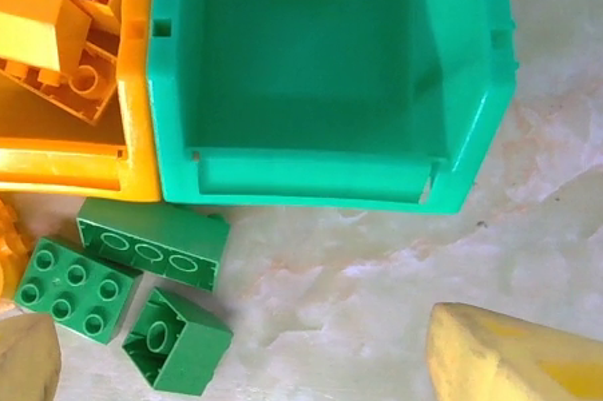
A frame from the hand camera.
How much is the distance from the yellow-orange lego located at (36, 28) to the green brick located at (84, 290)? The 3D distance between the yellow-orange lego located at (36, 28) and the green brick located at (84, 290) comes to 5in.
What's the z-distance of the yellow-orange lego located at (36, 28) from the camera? Looking through the camera, the yellow-orange lego located at (36, 28) is about 8in away.
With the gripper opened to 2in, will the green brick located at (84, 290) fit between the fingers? yes
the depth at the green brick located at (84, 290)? The green brick located at (84, 290) has a depth from the camera of 9in.
